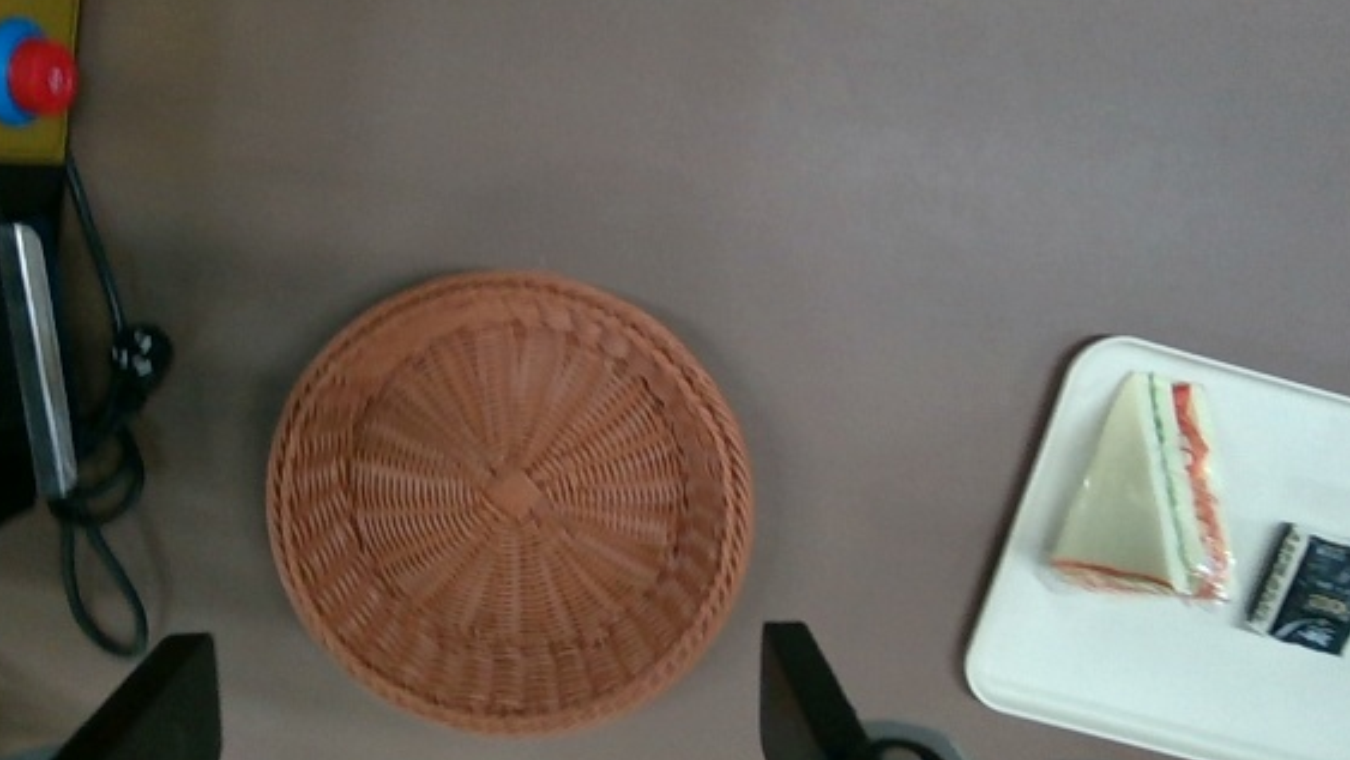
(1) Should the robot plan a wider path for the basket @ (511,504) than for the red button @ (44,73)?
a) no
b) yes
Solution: b) yes
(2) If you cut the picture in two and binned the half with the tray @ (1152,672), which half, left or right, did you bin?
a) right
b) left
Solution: a) right
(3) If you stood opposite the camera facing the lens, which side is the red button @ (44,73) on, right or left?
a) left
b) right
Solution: b) right
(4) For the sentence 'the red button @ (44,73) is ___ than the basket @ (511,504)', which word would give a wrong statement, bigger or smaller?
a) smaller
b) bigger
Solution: b) bigger
